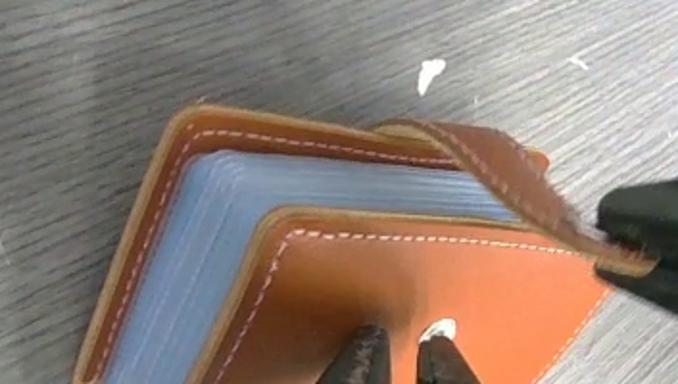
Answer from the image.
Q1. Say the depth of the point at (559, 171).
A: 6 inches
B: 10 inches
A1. B

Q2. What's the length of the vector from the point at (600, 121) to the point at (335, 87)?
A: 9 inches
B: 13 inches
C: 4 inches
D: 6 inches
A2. C

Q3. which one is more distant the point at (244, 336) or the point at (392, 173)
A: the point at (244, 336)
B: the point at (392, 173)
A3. B

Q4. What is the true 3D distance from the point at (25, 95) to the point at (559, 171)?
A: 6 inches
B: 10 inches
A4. A

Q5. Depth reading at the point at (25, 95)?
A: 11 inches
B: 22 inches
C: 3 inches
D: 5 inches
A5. D

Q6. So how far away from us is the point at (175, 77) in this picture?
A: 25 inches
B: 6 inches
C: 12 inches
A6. B

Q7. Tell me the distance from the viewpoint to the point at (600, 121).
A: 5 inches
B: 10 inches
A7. B

